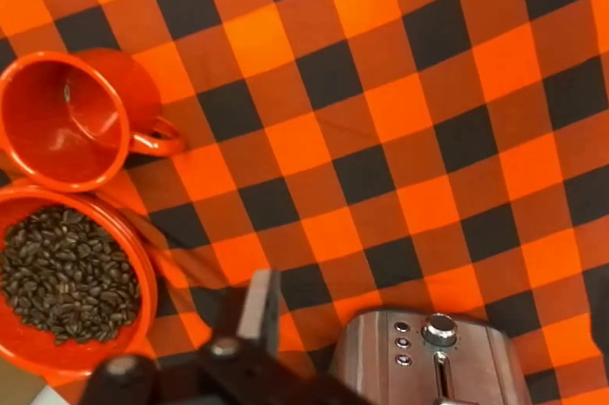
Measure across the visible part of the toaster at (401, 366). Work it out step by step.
Actual size ≈ 14.5 cm
Edge pixels: (333, 361), (523, 377)
Size in pixels = √((523 - 333)² + (377 - 361)²) = 191 px
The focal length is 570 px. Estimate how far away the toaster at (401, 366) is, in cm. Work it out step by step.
Depth = focal length · actual size / size in pixels = 570 · 14.5 / 191 = 43.3 cm
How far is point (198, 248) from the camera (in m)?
0.486
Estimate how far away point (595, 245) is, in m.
0.447
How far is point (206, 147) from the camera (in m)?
0.448
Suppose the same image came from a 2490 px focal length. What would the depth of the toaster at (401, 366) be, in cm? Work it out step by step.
Depth = focal length · actual size / size in pixels = 2490 · 14.5 / 191 = 189.0 cm
